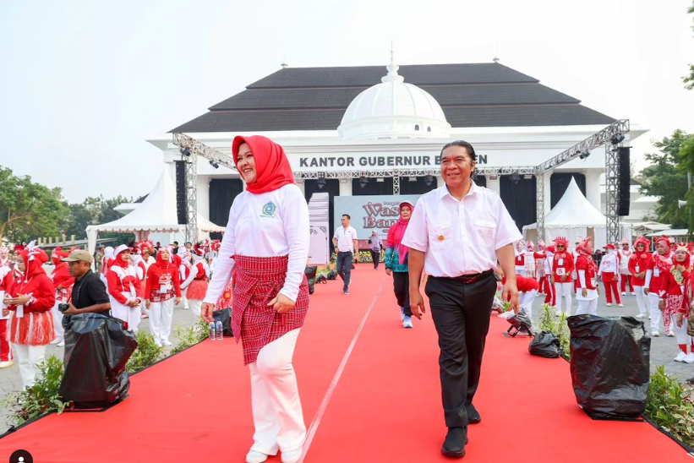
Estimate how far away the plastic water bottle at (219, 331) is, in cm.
695.7
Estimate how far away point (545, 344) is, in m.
5.605
